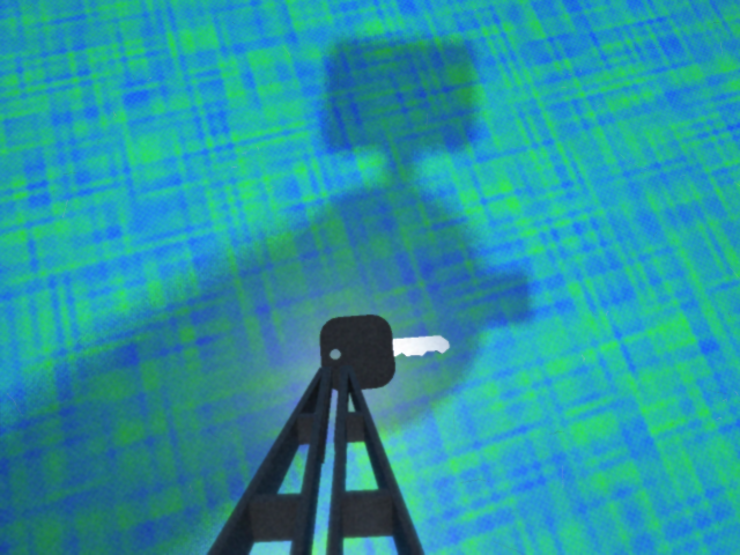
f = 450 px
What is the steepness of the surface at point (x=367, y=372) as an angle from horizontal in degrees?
Roughly 0°
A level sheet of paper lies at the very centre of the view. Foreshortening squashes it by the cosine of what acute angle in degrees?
Roughly 15°
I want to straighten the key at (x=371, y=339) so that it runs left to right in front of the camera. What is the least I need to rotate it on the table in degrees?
Roughly 5°
